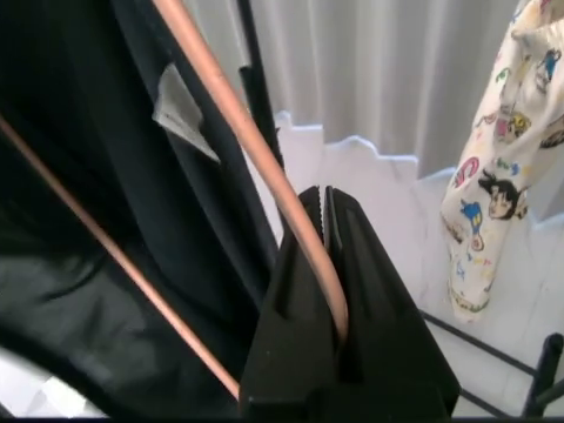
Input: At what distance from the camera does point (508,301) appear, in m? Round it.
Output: 1.05m
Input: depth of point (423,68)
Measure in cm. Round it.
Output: 113cm
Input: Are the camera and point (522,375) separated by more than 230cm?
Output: no
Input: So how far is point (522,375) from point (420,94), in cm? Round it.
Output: 86cm
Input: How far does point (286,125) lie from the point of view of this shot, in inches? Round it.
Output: 65in
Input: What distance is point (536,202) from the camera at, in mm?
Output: 1172mm
